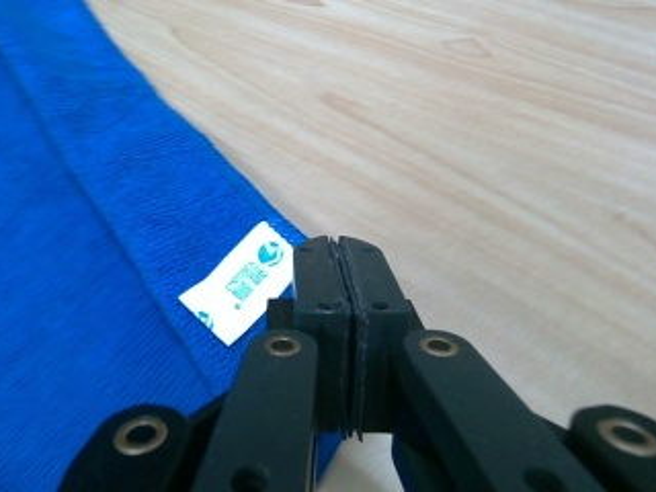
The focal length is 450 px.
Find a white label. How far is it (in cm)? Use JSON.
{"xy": [251, 277], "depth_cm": 14.8}
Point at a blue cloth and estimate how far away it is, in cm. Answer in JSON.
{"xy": [54, 203], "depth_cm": 17.0}
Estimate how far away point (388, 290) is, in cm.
8.4
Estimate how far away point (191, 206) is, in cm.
16.4
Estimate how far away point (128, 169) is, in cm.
17.5
